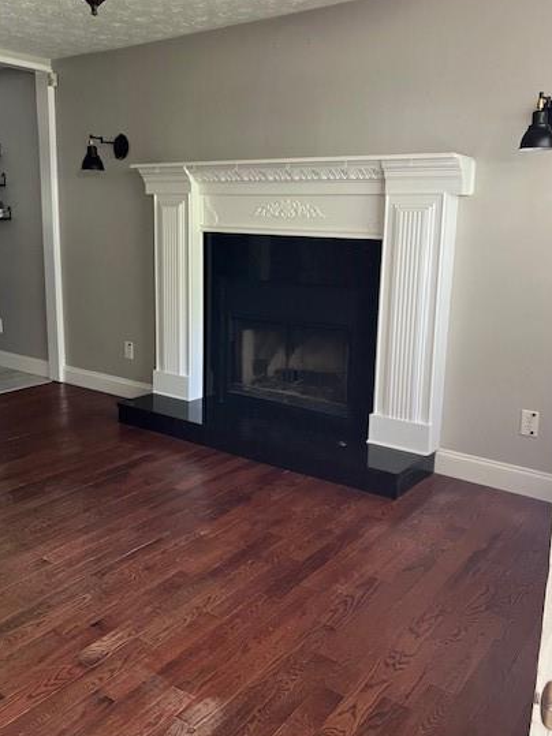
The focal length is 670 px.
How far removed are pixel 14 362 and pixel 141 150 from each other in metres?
2.30

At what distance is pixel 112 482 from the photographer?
332 centimetres

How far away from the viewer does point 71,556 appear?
103 inches

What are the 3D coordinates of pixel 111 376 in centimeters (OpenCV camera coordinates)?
(-122, 6, 492)

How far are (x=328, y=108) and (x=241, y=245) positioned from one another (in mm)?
922

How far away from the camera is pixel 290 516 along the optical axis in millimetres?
2986

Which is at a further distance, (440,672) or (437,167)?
(437,167)

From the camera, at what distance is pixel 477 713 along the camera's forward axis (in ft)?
6.11

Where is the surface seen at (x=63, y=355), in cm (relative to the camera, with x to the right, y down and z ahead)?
(-167, -10, 520)

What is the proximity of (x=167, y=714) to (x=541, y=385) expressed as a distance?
222cm

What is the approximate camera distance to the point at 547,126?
2.80 meters

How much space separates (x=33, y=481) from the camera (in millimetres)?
3324

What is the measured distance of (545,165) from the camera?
2.97 m

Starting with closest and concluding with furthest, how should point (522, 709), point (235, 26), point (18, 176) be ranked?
point (522, 709), point (235, 26), point (18, 176)

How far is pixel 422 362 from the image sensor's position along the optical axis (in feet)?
11.0

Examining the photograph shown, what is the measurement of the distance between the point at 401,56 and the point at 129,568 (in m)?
2.68

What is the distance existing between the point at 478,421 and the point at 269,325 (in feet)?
4.42

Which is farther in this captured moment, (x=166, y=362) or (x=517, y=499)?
(x=166, y=362)

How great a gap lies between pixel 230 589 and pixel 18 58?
12.9ft

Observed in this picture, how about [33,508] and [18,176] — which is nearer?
[33,508]

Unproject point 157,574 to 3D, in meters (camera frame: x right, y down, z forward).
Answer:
(-0.44, 0.77, 2.50)

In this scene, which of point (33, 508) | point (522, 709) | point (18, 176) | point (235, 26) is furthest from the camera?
point (18, 176)

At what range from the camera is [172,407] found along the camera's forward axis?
4.12 metres
